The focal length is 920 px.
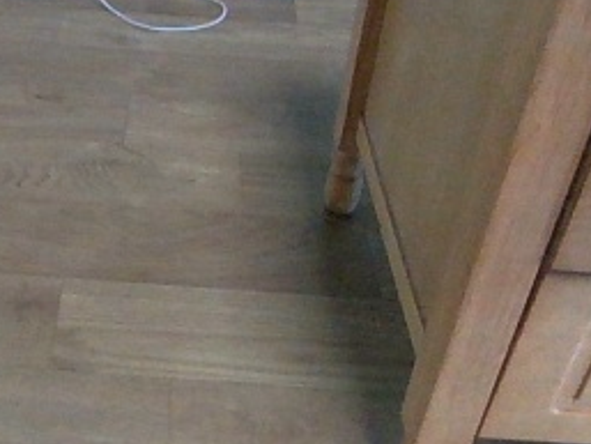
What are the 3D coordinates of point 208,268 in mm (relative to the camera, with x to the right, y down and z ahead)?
(-87, 45, 917)

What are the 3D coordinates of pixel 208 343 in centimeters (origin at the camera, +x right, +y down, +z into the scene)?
(-8.0, 10.9, 83.7)

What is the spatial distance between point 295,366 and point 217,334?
0.248 feet

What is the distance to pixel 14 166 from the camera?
99.4 cm

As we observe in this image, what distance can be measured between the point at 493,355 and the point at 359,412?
233 millimetres

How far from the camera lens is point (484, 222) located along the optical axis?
53.1 centimetres

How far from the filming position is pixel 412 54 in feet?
2.361

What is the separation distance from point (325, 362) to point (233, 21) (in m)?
0.656

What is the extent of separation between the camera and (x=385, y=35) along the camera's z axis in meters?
0.818

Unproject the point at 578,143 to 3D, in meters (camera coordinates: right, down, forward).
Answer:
(0.140, -0.040, 0.490)

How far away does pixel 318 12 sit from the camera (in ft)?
4.557

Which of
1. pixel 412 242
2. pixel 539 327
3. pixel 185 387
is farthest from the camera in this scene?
pixel 185 387

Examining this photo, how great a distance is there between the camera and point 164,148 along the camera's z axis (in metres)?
1.062

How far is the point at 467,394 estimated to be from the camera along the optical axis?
2.022 ft

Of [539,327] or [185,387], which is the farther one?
[185,387]

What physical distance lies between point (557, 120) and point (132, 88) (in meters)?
0.757

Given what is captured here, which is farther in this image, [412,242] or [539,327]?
[412,242]

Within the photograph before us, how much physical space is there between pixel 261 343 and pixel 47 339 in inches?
7.56

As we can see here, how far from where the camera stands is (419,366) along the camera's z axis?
64.4 cm

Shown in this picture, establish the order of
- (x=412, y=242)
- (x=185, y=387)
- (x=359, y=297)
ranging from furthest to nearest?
(x=359, y=297)
(x=185, y=387)
(x=412, y=242)

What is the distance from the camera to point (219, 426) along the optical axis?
767 mm

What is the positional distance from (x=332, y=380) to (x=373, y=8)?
33.0cm
